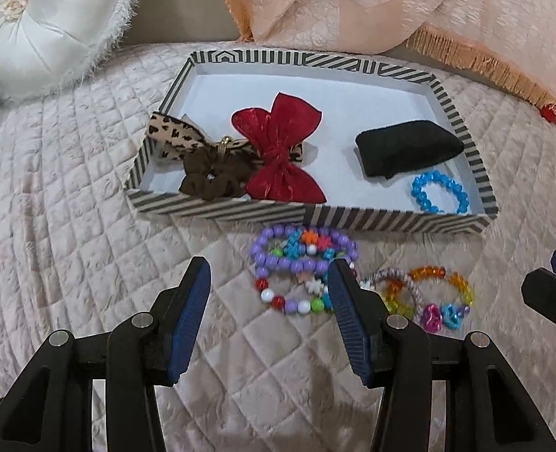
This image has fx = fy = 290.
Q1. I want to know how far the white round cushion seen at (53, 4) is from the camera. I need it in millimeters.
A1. I'd estimate 239 mm.

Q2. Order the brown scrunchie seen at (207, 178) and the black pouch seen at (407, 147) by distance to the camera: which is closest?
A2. The brown scrunchie is the nearer one.

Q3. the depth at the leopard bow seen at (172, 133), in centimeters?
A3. It's about 23.9 cm away.

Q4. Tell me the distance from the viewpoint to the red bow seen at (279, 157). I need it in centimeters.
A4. Estimated at 23.8 cm.

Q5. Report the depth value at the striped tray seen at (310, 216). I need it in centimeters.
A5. The striped tray seen at (310, 216) sits about 22.2 cm away.

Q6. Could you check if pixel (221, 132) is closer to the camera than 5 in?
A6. no

